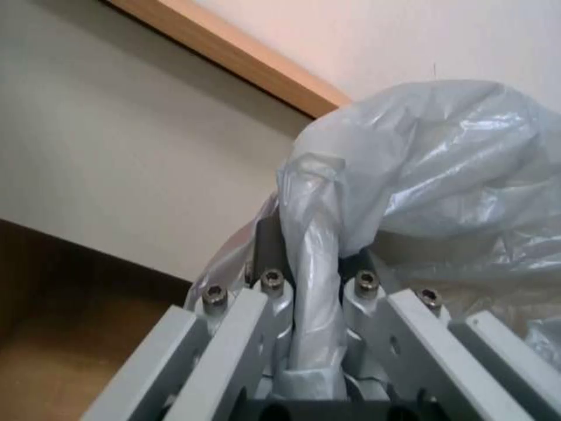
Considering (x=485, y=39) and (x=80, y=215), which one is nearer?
(x=80, y=215)

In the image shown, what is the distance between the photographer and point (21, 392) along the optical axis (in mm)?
364

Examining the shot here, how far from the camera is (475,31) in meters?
0.500

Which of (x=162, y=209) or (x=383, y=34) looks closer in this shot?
(x=162, y=209)

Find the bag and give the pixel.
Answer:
[315, 280]

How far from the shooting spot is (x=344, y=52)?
19.12 inches

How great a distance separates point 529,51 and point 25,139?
73.3 centimetres

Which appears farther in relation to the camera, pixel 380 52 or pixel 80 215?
pixel 380 52

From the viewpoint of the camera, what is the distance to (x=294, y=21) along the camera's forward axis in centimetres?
46.7

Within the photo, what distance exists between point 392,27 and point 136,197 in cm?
47.4

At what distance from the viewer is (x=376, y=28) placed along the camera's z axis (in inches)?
18.98

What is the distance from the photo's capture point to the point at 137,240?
7.67 inches

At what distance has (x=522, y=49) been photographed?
0.517 metres

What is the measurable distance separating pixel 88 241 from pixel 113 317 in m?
0.369

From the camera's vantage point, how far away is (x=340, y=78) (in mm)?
495

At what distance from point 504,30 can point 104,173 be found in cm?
64.9

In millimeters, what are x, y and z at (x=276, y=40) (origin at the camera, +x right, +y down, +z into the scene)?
(-6, -212, 468)

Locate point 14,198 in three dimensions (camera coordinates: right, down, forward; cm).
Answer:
(-17.0, -0.6, 17.9)
